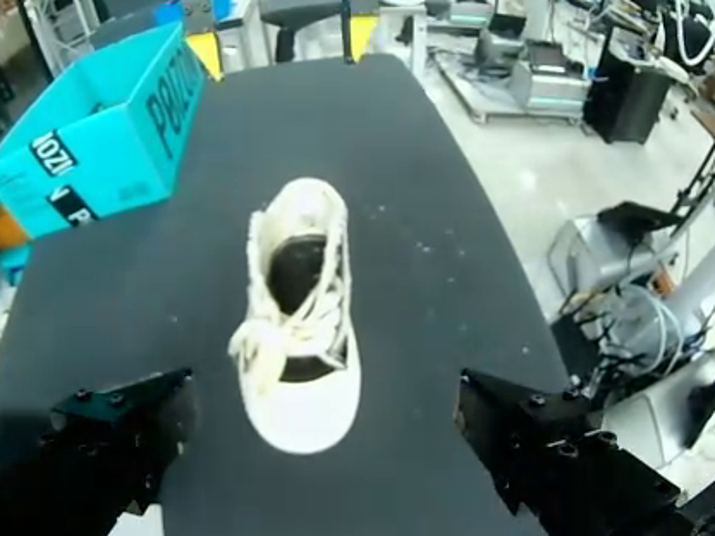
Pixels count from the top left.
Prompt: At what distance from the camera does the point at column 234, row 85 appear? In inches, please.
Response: 25.1 in

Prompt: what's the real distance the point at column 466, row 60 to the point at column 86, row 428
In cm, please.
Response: 263.8 cm

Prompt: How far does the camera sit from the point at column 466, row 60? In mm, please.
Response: 2111 mm

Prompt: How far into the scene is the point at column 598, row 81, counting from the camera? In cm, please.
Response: 159.8 cm

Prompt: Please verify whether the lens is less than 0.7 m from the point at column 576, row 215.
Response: no

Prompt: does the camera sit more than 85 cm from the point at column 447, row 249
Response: no

